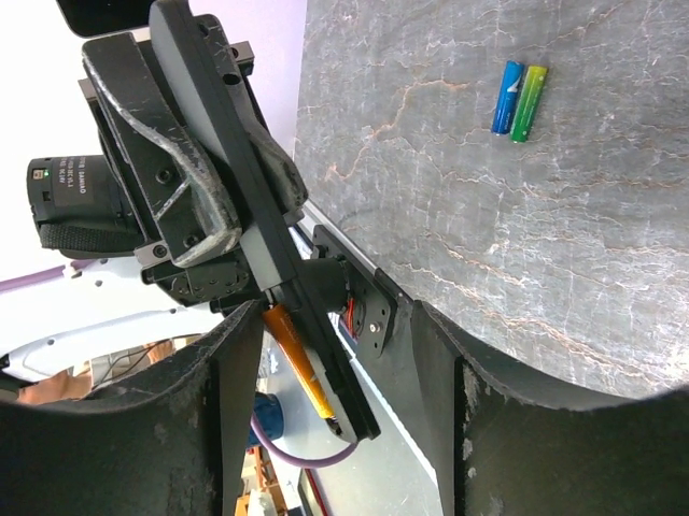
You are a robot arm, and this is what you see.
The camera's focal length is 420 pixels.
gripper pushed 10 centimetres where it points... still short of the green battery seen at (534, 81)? yep
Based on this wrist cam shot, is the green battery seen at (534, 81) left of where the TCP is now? nope
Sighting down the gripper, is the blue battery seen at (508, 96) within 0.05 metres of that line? nope
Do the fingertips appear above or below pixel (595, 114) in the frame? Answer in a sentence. The fingertips appear below pixel (595, 114) in the frame.
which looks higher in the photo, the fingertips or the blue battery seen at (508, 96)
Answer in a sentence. In the photo, the blue battery seen at (508, 96) appears higher than the fingertips.
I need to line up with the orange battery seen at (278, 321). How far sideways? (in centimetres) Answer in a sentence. Measured sideways from the fingers, the position of the orange battery seen at (278, 321) is 1.9 centimetres to the left.
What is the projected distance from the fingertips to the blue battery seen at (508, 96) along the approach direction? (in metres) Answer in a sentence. The remaining forward travel before the fingers are even with the blue battery seen at (508, 96) is 0.159 metres.
